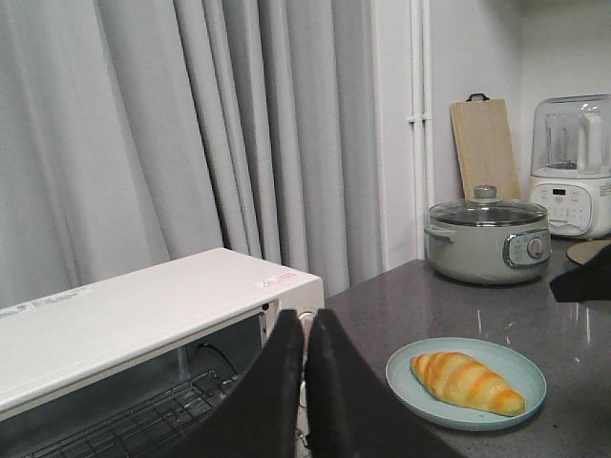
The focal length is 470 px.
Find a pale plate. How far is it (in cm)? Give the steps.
Position in the image: (525, 377)
Opposite edges: (389, 384), (545, 384)
Span in the image = 545 - 389 = 156 px
Actual span ≈ 19.6 cm
Depth = focal length * actual span / span in the image = 470 * 19.6 / 156 = 59.1 cm
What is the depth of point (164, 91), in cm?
71.8
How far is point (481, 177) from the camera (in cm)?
129.2
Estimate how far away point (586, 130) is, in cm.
117.9
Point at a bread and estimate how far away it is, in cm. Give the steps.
Position in the image: (456, 379)
Opposite edges: (411, 367), (519, 394)
Span in the image = sqrt((519 - 411)^2 + (394 - 367)^2) = 111 px
Actual span ≈ 13.9 cm
Depth = focal length * actual span / span in the image = 470 * 13.9 / 111 = 58.9 cm
